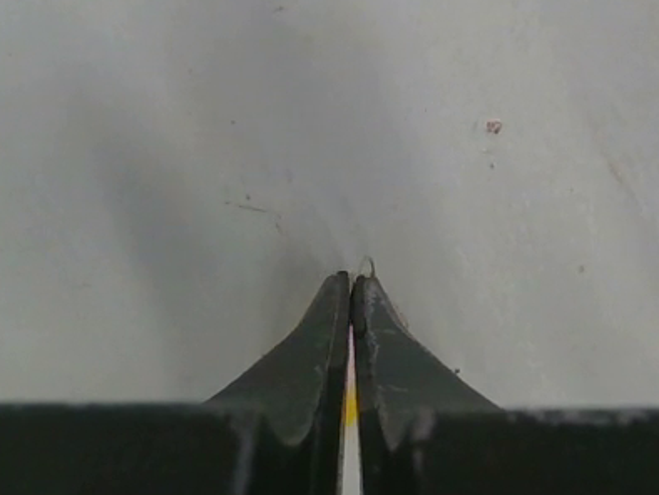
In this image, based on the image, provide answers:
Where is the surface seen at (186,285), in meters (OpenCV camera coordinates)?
(-0.039, 0.010, 0.184)

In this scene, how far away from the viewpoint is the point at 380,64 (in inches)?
7.04

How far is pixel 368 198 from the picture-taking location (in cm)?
18.1

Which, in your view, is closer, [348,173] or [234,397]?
[234,397]

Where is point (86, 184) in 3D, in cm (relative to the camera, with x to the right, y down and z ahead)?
(-6.7, -1.7, 18.2)

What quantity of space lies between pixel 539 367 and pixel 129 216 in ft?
0.400

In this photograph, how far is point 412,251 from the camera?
7.16 inches

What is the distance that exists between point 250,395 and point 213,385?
104mm

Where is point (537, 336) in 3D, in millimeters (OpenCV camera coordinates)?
(59, 25, 183)

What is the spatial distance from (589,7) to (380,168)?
0.074 metres

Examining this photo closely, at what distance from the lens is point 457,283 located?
0.598 ft

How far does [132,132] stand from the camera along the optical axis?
0.594ft

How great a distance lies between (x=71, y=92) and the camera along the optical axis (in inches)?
7.11

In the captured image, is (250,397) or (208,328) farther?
(208,328)

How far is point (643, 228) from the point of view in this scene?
18.1 cm

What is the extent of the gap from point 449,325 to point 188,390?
7.5cm

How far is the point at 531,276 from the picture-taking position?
18.2cm

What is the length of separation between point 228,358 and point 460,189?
3.15 inches

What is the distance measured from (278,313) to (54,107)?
0.084 metres

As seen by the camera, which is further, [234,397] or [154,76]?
[154,76]

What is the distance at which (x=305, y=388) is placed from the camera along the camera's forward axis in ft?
0.289
